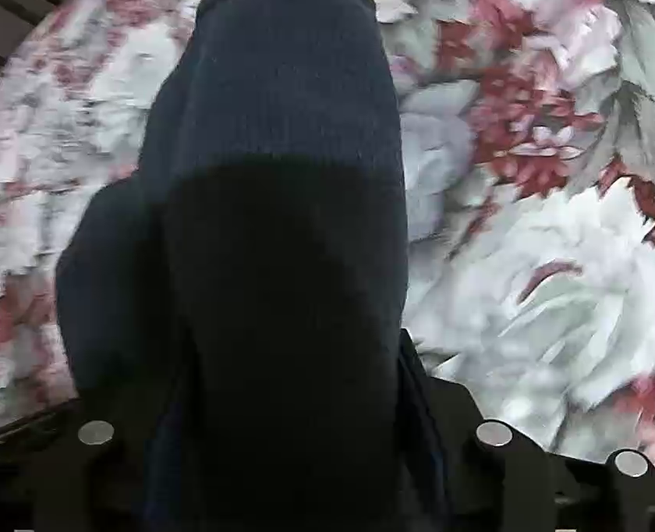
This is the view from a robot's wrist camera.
flowered cloth in view: True
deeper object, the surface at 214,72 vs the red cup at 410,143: Not found
the surface at 144,416 camera depth (centimeters): 8.0
